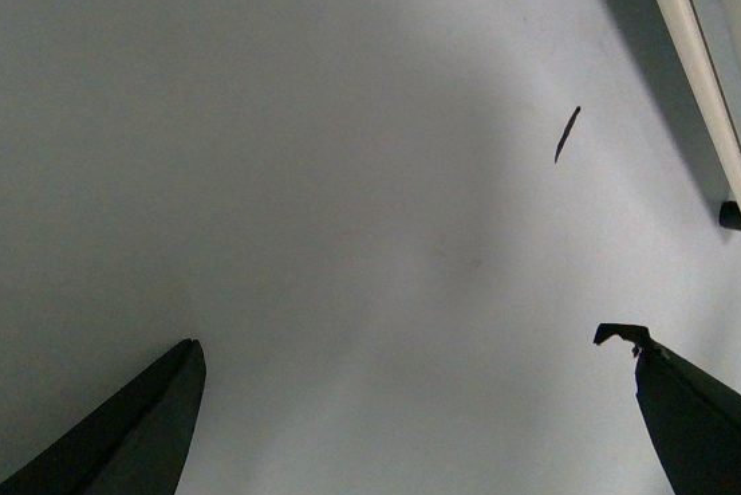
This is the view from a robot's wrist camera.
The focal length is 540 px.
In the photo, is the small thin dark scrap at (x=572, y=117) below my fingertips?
No.
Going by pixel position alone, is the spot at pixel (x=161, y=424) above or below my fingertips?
The spot at pixel (x=161, y=424) appears below the fingertips in the image.
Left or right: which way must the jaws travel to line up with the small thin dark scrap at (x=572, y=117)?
That's right.
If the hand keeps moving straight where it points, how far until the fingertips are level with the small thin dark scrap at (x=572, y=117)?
10.0 cm forward.
